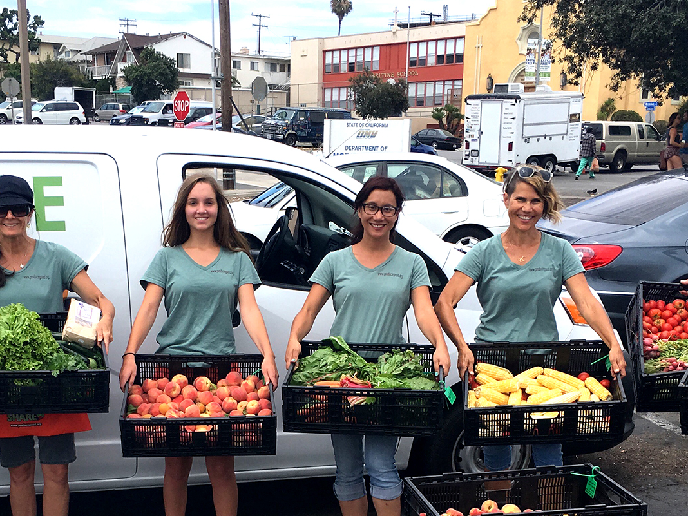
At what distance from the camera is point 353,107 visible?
63.9 metres

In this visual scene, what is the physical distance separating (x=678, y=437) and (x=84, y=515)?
13.4 feet

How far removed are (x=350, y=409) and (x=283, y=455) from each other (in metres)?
1.08

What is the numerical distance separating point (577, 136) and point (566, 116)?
3.53 feet

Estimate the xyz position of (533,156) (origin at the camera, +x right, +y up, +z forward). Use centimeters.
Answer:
(620, 333, 2964)

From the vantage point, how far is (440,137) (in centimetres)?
4401

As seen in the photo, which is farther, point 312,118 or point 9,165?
point 312,118

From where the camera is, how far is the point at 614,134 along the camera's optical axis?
33865mm

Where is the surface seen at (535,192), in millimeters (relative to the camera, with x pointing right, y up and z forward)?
(835, 288, 3953)

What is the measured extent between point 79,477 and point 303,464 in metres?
1.14

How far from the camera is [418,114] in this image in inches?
2674

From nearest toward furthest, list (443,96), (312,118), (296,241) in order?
(296,241) → (312,118) → (443,96)

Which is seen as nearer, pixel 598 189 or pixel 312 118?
pixel 598 189

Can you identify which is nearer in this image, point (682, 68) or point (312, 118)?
point (682, 68)

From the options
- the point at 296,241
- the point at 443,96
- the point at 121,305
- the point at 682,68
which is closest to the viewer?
the point at 121,305

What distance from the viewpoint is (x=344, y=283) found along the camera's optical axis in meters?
3.92

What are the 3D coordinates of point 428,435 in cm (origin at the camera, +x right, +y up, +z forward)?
(36, -76, 377)

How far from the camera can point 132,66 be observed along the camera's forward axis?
66.0 metres

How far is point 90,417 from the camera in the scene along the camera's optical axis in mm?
4301

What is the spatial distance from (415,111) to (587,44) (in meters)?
42.1

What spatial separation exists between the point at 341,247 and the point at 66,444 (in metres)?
1.92

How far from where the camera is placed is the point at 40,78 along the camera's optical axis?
69704mm

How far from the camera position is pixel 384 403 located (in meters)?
3.57
